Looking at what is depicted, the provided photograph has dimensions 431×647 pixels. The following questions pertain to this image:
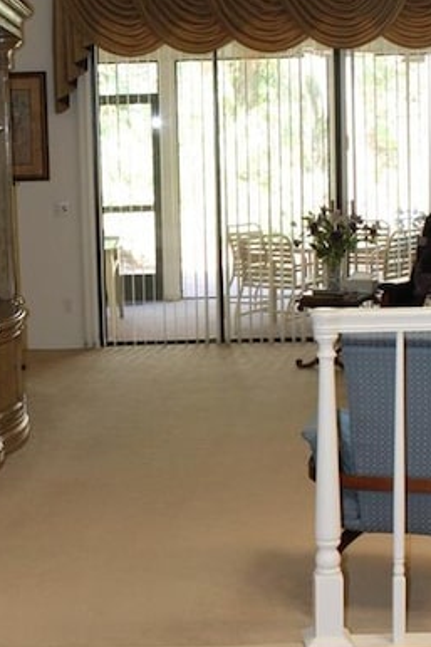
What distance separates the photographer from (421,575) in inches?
171

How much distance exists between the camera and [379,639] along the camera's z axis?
3497mm

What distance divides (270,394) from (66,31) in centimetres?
295

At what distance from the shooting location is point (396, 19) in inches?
337

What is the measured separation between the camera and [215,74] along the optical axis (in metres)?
8.77

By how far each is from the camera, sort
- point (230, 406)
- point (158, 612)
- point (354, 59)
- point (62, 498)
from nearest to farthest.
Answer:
point (158, 612), point (62, 498), point (230, 406), point (354, 59)

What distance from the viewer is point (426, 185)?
9.04 metres

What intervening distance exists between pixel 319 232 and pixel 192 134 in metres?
1.36

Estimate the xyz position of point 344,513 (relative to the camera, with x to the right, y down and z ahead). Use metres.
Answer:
(0.38, 0.56, 3.80)

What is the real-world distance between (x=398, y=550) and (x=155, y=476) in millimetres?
2282

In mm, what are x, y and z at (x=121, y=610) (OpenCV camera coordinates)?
(-298, 903, 3975)

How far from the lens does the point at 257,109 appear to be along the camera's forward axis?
8.81m

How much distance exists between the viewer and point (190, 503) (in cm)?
515

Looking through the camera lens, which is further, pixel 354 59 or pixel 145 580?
pixel 354 59

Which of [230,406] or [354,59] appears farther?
[354,59]

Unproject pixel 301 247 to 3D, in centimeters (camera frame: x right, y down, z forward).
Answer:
(60, -54, 891)

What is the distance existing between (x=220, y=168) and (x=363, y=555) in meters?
4.81

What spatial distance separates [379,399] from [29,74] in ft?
18.3

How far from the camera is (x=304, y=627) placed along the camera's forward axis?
3.74 metres

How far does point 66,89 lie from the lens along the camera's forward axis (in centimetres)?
850

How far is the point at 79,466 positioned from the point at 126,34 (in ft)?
12.2

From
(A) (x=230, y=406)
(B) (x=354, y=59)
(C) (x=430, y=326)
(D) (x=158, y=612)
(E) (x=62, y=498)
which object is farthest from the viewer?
(B) (x=354, y=59)

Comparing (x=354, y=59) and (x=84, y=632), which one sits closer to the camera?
(x=84, y=632)
